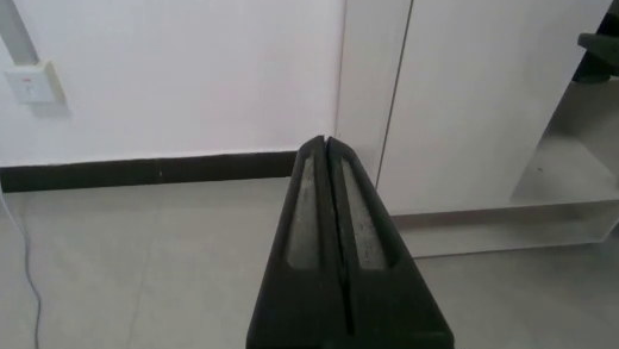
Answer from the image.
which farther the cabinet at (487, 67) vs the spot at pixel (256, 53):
the spot at pixel (256, 53)
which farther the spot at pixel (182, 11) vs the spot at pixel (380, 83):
the spot at pixel (182, 11)
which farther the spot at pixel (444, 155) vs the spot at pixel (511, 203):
the spot at pixel (511, 203)
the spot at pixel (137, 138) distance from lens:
0.742 meters
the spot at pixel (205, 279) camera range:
0.674 meters
